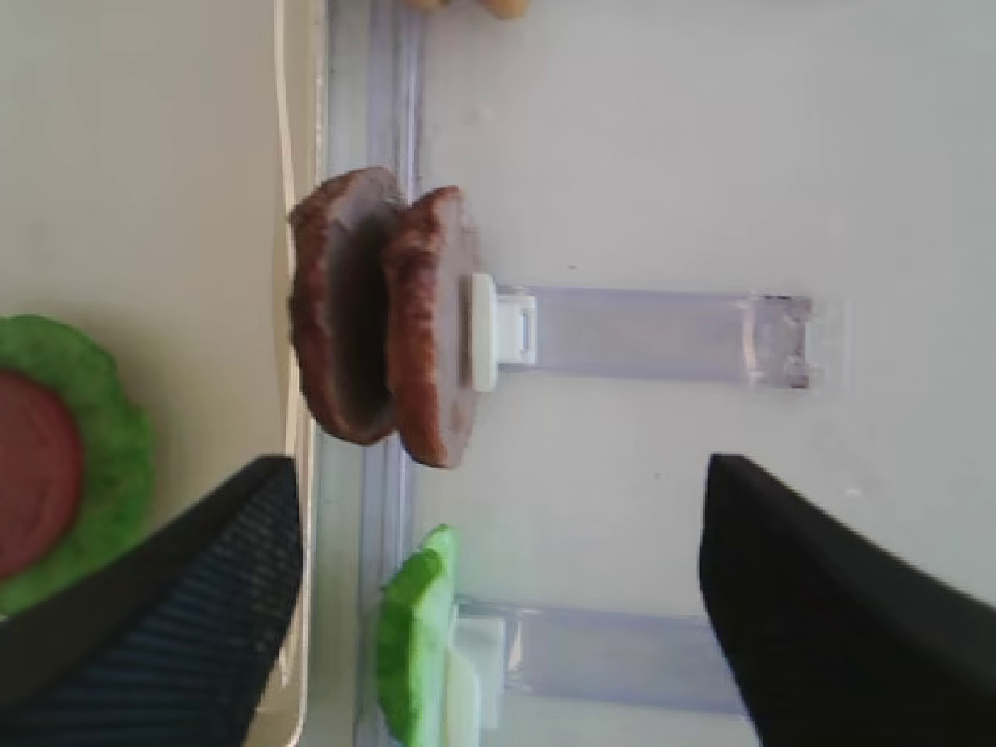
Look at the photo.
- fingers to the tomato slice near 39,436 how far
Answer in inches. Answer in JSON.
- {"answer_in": 9.6}
